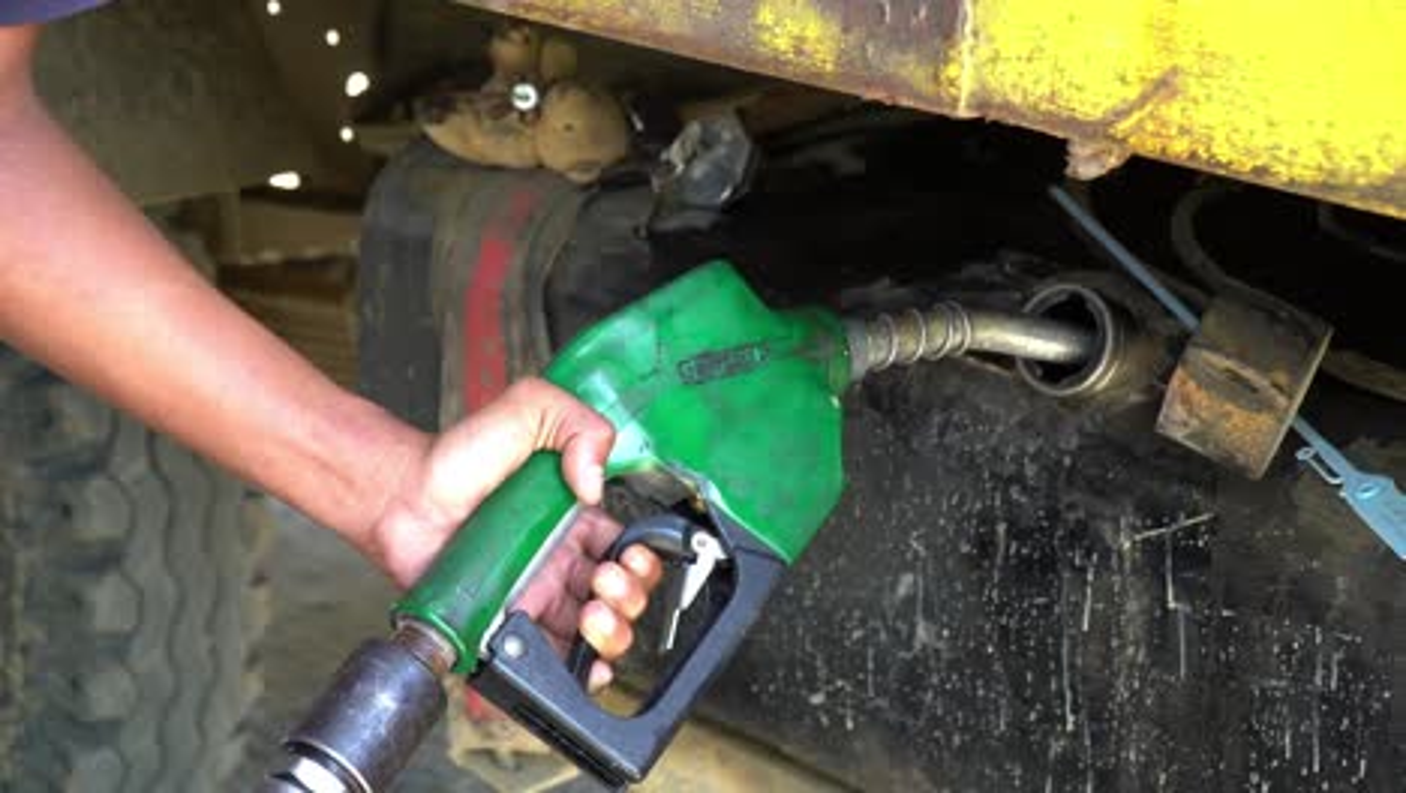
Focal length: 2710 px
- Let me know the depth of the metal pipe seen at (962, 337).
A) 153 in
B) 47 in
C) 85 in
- B) 47 in
